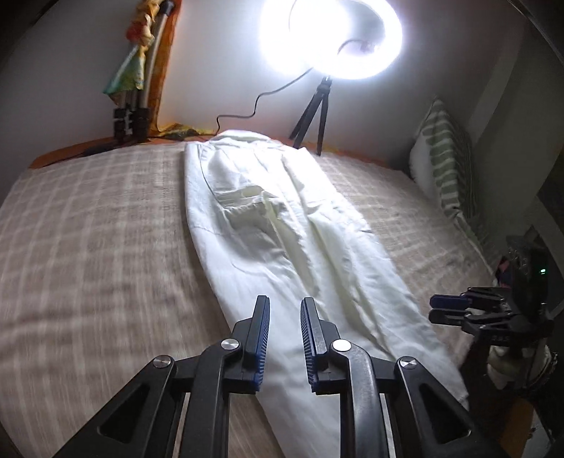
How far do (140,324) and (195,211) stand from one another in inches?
5.54

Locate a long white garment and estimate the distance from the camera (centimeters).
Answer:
(266, 228), 25.5 centimeters

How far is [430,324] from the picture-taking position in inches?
9.36

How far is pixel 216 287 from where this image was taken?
0.186 metres

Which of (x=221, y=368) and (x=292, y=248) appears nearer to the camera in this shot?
(x=221, y=368)

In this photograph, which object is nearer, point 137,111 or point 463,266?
point 137,111

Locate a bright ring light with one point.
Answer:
(331, 36)

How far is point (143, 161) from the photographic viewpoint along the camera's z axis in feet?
1.018

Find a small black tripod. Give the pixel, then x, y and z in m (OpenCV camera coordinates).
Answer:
(310,114), at (0.068, -0.282, 0.497)

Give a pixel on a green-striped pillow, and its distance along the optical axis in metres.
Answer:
(443, 163), 0.698 metres

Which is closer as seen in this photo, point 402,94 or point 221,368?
point 221,368

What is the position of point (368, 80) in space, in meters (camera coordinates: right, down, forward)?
(0.263, -0.462, 0.538)

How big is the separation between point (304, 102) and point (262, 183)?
1.110 ft

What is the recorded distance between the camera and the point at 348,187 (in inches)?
17.87

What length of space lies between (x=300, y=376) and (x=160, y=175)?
31.7 cm

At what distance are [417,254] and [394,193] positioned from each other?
0.246 m

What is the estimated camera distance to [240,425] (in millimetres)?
120

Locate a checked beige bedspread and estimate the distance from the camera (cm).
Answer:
[100, 246], 18.6 cm

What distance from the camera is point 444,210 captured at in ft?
2.286

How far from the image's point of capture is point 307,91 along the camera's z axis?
50.6cm

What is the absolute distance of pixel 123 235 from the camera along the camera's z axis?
0.679 ft

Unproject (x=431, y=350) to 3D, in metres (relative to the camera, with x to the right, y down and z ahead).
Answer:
(0.193, 0.153, 0.207)
